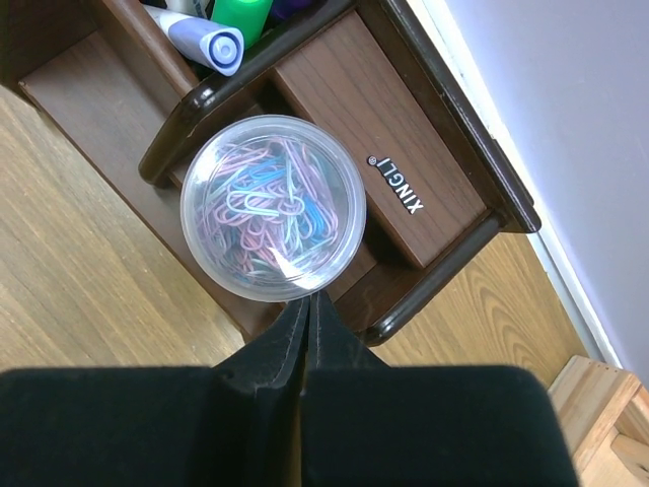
Out of the surface at (242, 247) and the surface at (62, 210), the one further from the camera is the surface at (62, 210).
Comparing the surface at (261, 345) and the surface at (449, 288), the smaller distance from the camera belongs to the surface at (261, 345).
When the surface at (238, 17) and the surface at (313, 80) are compared by distance to the camera, the closer is the surface at (238, 17).
In the real scene, the surface at (501, 389) and the surface at (62, 210) are separated by 26 centimetres, point to point.
The camera sees the surface at (501, 389) at a depth of 3 centimetres.
